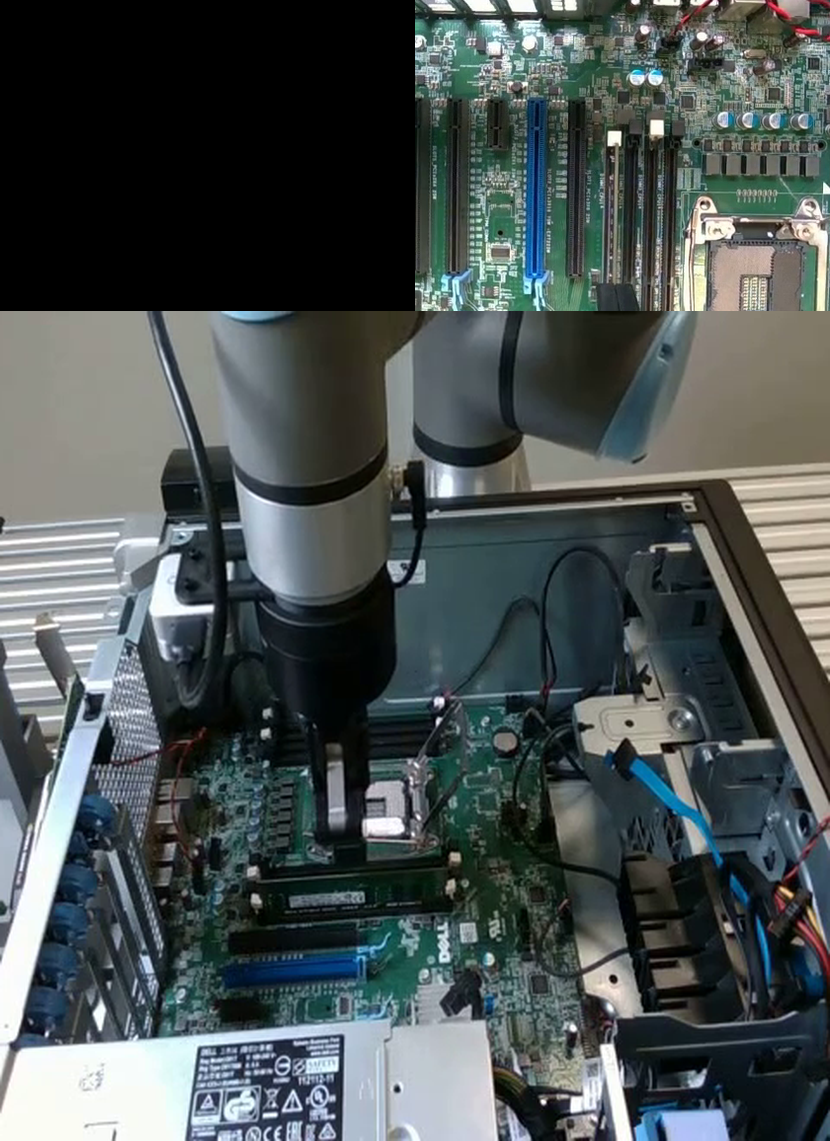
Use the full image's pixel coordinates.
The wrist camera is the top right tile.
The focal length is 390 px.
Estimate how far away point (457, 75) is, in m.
0.205
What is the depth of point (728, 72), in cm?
20.5
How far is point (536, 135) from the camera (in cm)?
19.8
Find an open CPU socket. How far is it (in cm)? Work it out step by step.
Location: (754, 281)
Endpoints: (682, 278), (828, 280)
Span in pixels = sqrt((828 - 682)^2 + (280 - 278)^2) = 146 px
Actual span ≈ 7.8 cm
Depth = focal length * actual span / span in pixels = 390 * 7.8 / 146 = 20.8 cm
